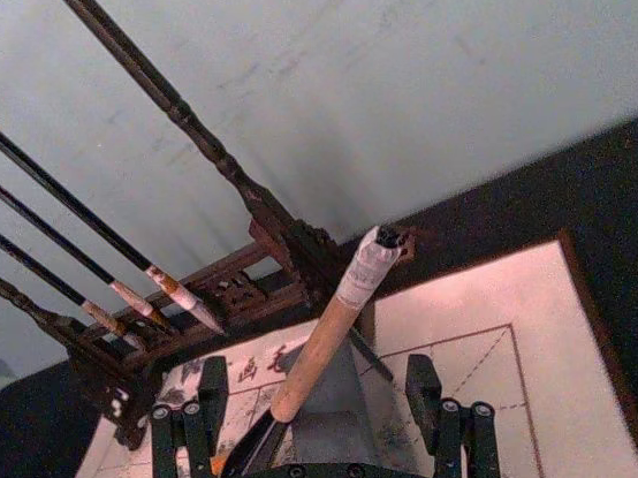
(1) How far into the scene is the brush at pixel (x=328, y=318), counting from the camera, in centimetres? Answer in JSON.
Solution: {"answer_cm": 19.4}
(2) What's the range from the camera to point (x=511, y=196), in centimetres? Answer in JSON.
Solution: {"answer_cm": 34.8}
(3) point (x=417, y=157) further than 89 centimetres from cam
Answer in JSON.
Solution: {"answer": false}
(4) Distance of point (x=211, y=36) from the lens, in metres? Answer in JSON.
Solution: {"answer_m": 0.328}
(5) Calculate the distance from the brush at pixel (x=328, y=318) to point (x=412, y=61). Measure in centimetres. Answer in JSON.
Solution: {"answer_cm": 21.6}
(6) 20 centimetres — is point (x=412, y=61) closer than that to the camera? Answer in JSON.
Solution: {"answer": false}
